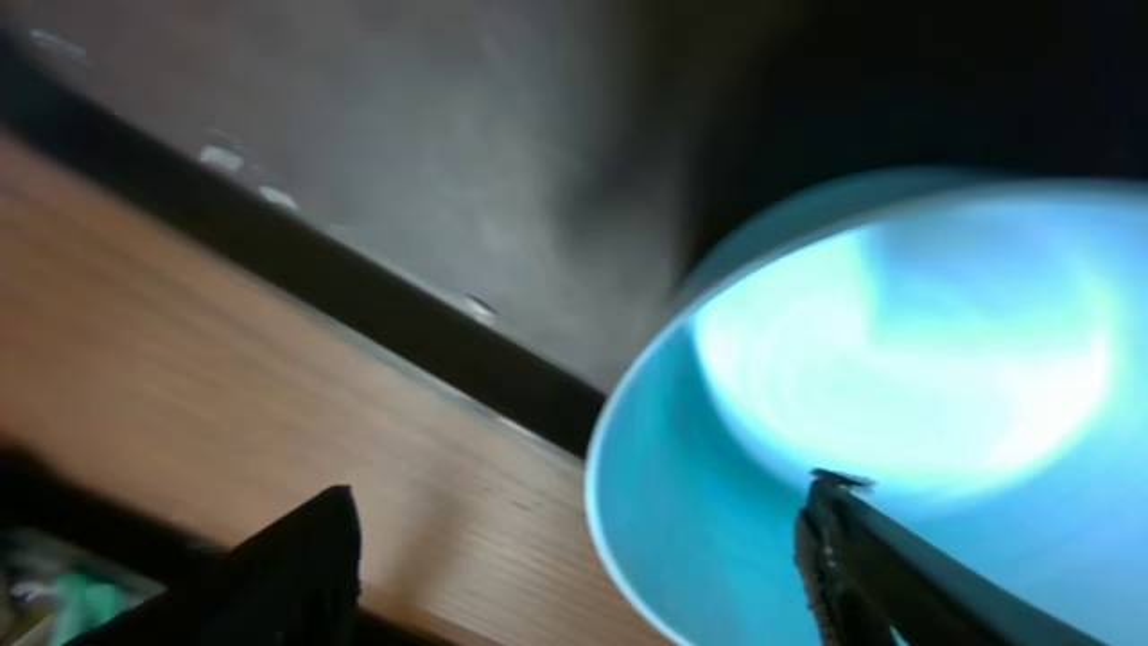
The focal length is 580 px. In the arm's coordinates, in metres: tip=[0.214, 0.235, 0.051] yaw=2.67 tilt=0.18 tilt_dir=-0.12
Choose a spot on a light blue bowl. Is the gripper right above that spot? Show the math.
Light blue bowl: pixel (695, 490)
Going straight down, the gripper lands at: (583, 462)
Gap right in the image ≈ 0.024 m
Gap up in the image ≈ -0.027 m
Image right, in the arm's axes = (cos(yaw), sin(yaw)) = (cos(2.67), sin(2.67)) = (-0.891, 0.454)
Image up, in the arm's axes = (-sin(yaw), cos(yaw)) = (-0.454, -0.891)
Move = gap right * image right + gap up * image up = 0.024 * (-0.891, 0.454) + (-0.027) * (-0.454, -0.891) = (-0.009, 0.035) m
Goal = tip + move = (0.214, 0.235) + (-0.009, 0.035) = (0.205, 0.270) m
Length of the move = sqrt((-0.009)^2 + 0.035^2) = 0.036 m
Lined up (within 0.02 m)? 0.036 >= 0.02, so no
